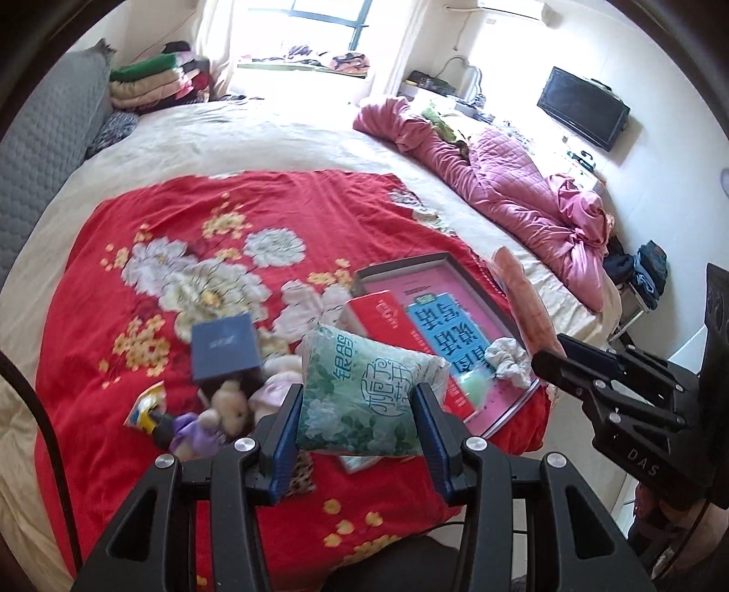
Input: Can you tell if the spot at pixel (223, 430) is more than 100 millimeters away from the camera?
Output: yes
Input: Where along the depth axis is the spot at pixel (366, 127), counting from the camera? Use mm.
Output: roughly 1029 millimeters
Input: Estimate, in the real 3D scene, the distance from the spot at pixel (366, 127) to the spot at pixel (387, 356). Use mm.
Output: roughly 1256 millimeters
